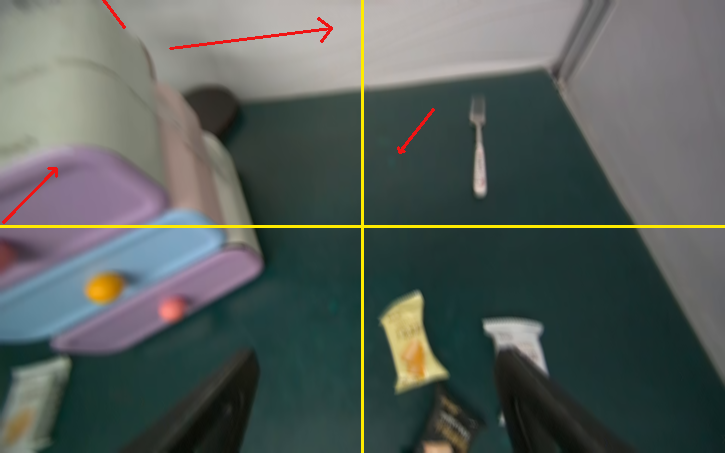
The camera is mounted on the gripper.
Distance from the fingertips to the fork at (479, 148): 38.9 centimeters.
